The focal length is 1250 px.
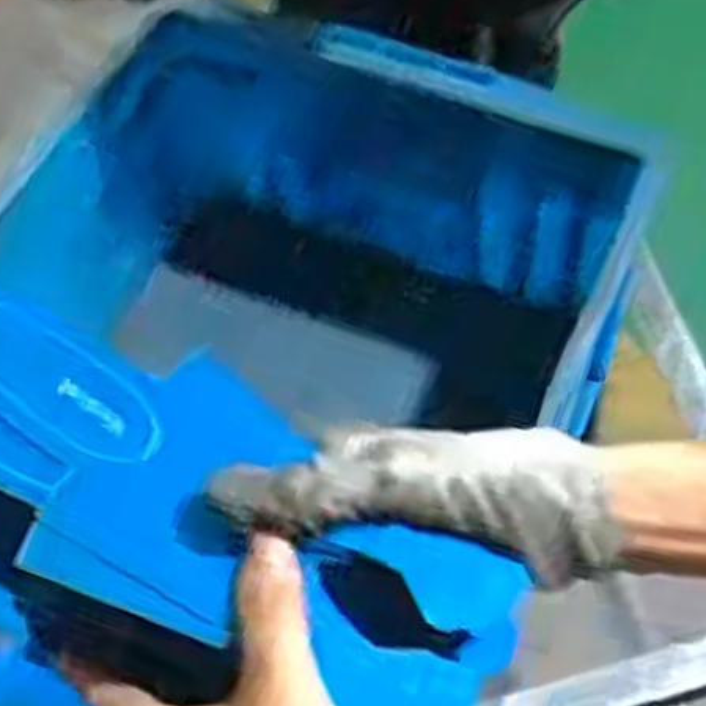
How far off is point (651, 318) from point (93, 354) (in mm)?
470

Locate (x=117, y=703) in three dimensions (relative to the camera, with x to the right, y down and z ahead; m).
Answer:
(-0.072, 0.108, 0.382)

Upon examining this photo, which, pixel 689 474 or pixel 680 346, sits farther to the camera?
pixel 680 346

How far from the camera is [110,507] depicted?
38.7 cm

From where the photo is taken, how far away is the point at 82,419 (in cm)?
40.0

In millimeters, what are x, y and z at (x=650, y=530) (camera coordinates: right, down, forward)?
(96, 57, 400)

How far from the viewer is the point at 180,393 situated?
15.68 inches

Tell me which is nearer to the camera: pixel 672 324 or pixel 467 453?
pixel 467 453

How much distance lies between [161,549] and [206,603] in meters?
0.022

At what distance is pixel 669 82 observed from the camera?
2.387 feet

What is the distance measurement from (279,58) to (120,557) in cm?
43.2

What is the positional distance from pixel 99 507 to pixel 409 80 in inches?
15.66

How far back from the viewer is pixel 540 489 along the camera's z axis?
38.4 cm

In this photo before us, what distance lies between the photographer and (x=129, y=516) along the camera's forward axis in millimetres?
383

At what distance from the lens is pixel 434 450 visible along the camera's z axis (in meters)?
0.390

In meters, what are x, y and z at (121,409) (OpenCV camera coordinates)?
(-0.074, 0.018, 0.401)

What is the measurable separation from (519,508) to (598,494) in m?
0.026

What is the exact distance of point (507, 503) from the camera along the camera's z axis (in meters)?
0.382

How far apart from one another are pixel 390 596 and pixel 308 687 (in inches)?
1.70

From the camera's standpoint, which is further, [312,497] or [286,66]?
[286,66]

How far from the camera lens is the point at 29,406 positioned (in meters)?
0.401
